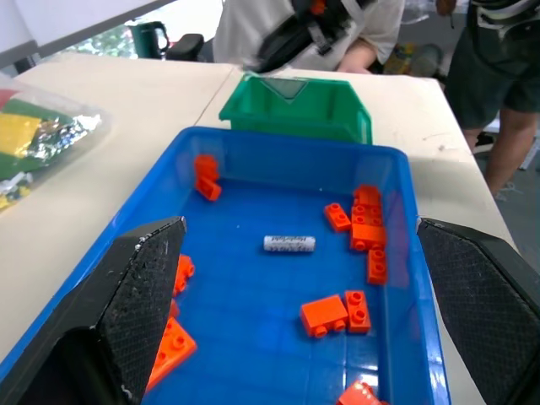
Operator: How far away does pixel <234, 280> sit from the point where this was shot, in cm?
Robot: 28.9cm.
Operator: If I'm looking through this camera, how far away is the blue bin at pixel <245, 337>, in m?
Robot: 0.251m.
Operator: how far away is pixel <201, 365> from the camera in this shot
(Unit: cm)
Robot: 23.5cm.
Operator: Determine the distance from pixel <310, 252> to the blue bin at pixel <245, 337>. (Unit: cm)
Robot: 9.9cm.
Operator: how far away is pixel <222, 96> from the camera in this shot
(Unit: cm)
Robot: 59.4cm.
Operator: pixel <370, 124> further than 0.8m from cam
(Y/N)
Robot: N.
